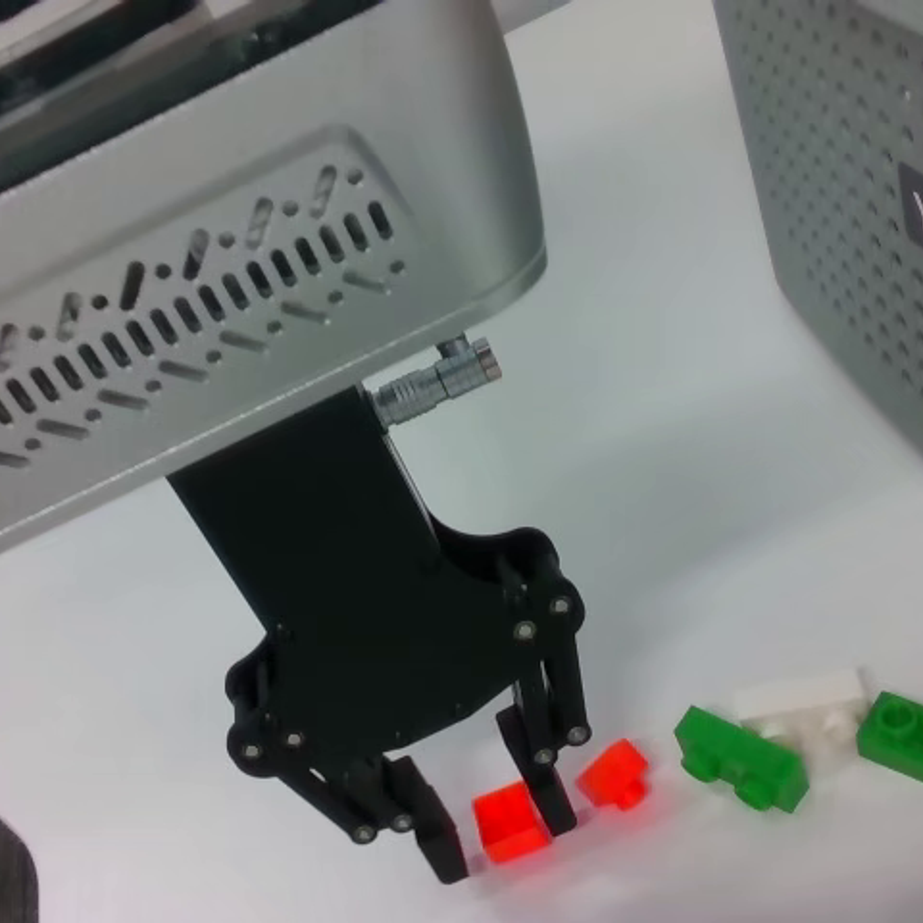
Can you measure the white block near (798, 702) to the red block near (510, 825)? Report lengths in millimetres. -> 81 mm.
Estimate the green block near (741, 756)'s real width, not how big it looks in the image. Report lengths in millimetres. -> 15 mm.
